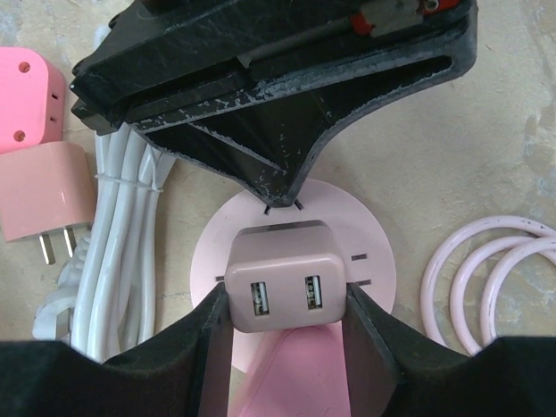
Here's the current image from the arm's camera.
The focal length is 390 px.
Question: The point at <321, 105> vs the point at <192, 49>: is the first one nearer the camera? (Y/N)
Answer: N.

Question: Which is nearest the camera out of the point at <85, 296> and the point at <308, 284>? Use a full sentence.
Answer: In the depth comparison of the point at <85, 296> and the point at <308, 284>, the closer one is the point at <308, 284>.

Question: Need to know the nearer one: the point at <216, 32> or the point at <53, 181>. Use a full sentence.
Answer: Comparing the point at <216, 32> and the point at <53, 181>, the smaller distance from the camera belongs to the point at <216, 32>.

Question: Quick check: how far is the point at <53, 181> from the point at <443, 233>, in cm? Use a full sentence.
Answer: The segment joining the point at <53, 181> and the point at <443, 233> has a length of 20.8 centimeters.

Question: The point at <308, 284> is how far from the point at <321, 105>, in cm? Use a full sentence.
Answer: The distance separating the point at <321, 105> and the point at <308, 284> is roughly 5.7 centimeters.

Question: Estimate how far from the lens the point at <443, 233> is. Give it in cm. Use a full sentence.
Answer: From the viewpoint of this photo, the point at <443, 233> is 21.7 centimeters away.

